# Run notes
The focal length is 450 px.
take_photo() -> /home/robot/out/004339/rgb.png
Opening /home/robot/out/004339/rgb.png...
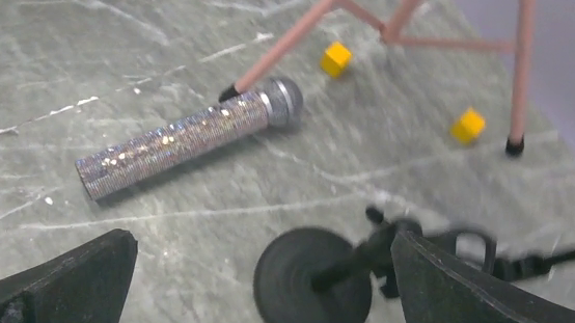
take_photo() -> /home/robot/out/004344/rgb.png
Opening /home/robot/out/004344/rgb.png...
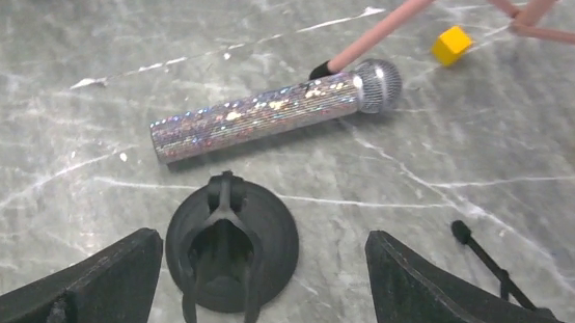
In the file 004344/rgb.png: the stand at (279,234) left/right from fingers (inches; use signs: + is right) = 0.3
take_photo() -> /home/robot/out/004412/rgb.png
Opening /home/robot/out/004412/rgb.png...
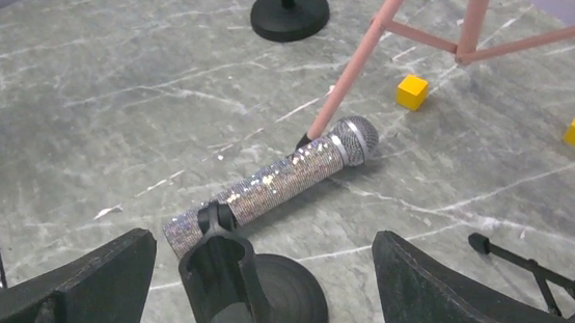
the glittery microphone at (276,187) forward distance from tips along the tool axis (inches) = 7.7
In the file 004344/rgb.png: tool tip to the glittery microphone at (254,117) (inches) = 10.2
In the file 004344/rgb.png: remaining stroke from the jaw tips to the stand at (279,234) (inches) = 5.4
